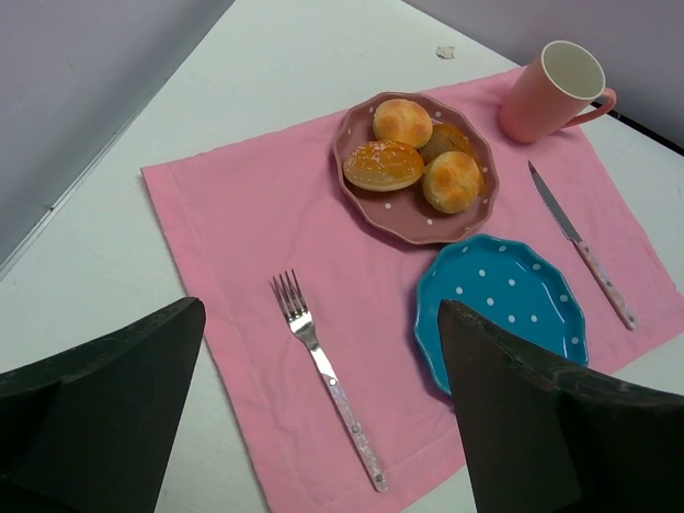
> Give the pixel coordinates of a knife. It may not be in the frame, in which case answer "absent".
582,249
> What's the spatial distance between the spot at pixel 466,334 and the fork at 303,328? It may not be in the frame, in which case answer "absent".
29.8cm
